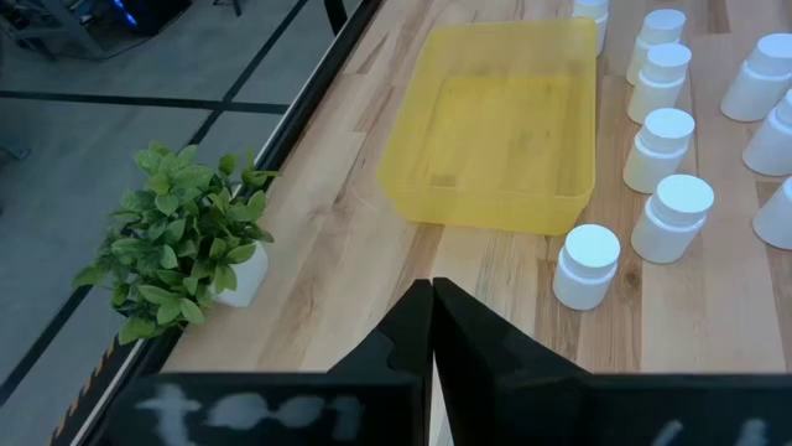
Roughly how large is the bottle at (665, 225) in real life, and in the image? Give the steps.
Actual span: about 7.5 cm
Endpoints: (644, 258), (697, 179)
Span in the image = sqrt((697 - 644)^2 + (258 - 179)^2) = 95 px
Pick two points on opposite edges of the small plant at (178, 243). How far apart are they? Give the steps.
Actual span: about 10.5 cm
Endpoints: (115, 212), (233, 270)
Span in the image = sqrt((233 - 115)^2 + (270 - 212)^2) = 131 px
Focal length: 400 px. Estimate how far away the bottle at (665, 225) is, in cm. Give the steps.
Depth = focal length * actual span / span in the image = 400 * 7.5 / 95 = 31.6 cm
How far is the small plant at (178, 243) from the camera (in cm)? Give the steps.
Depth = focal length * actual span / span in the image = 400 * 10.5 / 131 = 32.1 cm
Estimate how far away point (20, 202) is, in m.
1.89
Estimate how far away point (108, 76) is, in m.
2.44
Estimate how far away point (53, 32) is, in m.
2.55
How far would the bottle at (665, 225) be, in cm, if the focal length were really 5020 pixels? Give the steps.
Depth = focal length * actual span / span in the image = 5020 * 7.5 / 95 = 396.3 cm
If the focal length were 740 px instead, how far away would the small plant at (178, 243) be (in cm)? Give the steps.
Depth = focal length * actual span / span in the image = 740 * 10.5 / 131 = 59.3 cm
